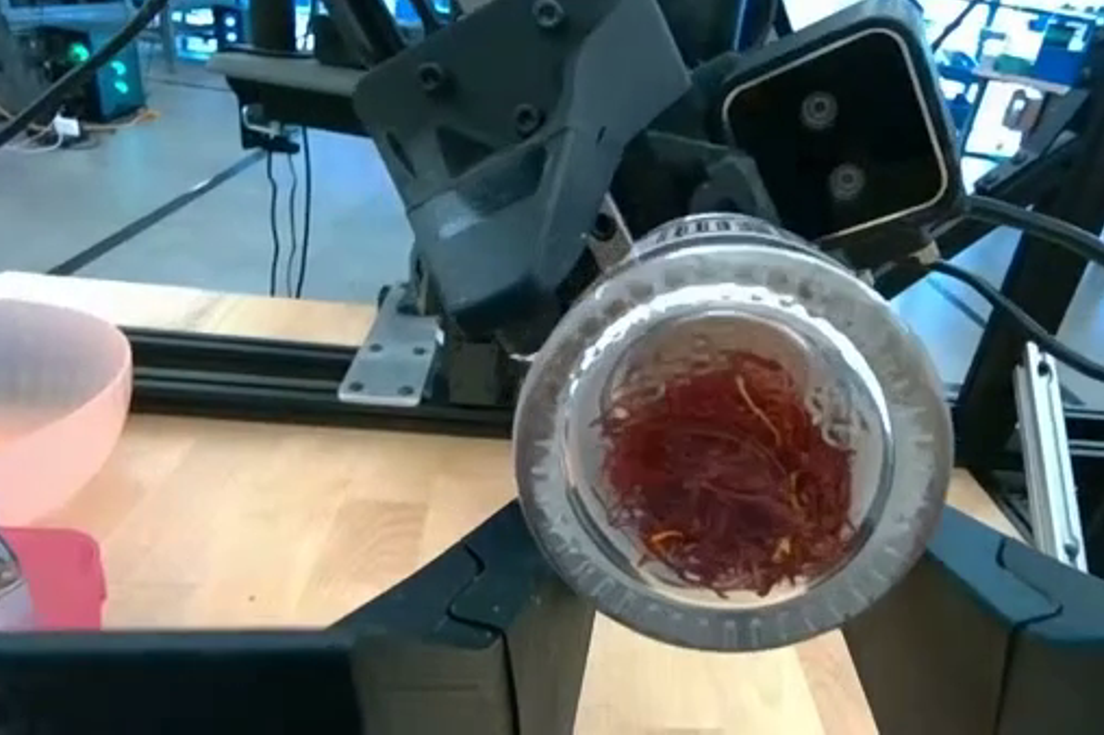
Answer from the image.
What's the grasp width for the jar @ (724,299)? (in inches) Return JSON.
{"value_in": 1.7}
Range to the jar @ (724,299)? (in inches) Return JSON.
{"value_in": 2.7}
